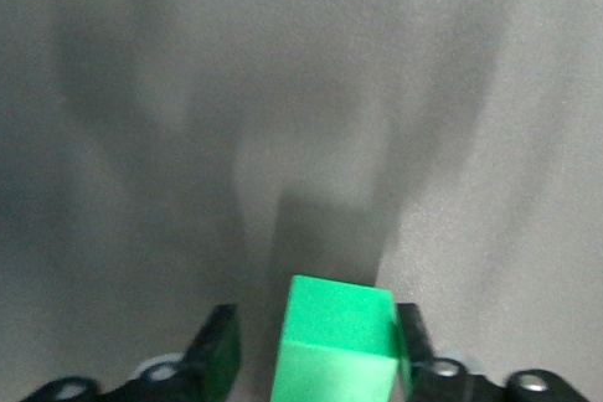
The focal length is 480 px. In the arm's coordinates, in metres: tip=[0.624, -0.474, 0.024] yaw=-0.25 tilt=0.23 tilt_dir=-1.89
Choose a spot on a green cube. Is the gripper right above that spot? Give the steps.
Green cube: pixel (333, 357)
Spot straight below the gripper: (317, 349)
Error right in the image ≈ 0.007 m
Error up in the image ≈ 0.010 m
Image right, in the arm's axes = (cos(yaw), sin(yaw)) = (cos(-0.25), sin(-0.25)) = (0.969, -0.247)
Image up, in the arm's axes = (-sin(yaw), cos(yaw)) = (0.247, 0.969)
Move = error right · image right + error up · image up = 0.007 · (0.969, -0.247) + 0.010 · (0.247, 0.969) = (0.009, 0.008) m
Goal = tip + move = (0.624, -0.474) + (0.009, 0.008) = (0.633, -0.466) m
Distance to move = √(0.009² + 0.008²) = 0.012 m
Lined up (within 0.02 m)? 0.012 < 0.02, so yes
